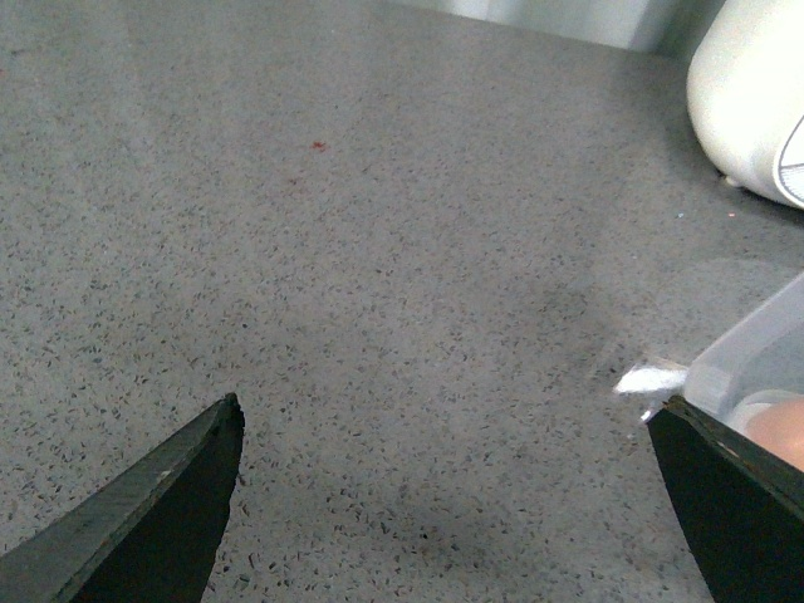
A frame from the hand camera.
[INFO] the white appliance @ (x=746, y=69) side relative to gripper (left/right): Right
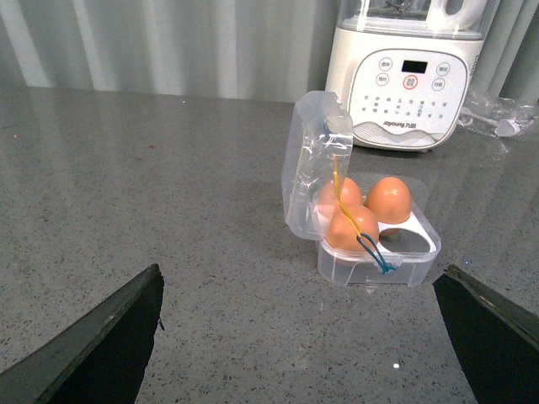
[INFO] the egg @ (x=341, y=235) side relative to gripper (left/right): Right
